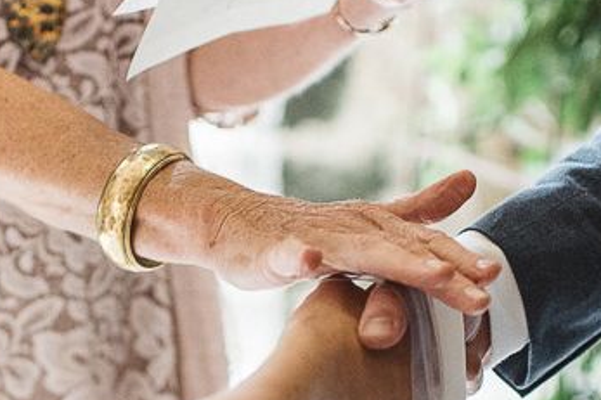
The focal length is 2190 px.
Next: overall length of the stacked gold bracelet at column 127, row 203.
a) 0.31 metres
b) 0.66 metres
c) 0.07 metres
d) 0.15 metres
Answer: c) 0.07 metres
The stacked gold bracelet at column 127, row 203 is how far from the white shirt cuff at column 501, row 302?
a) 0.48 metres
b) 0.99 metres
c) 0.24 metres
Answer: c) 0.24 metres
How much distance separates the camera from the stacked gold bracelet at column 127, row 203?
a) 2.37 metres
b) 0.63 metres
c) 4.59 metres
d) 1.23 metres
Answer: d) 1.23 metres
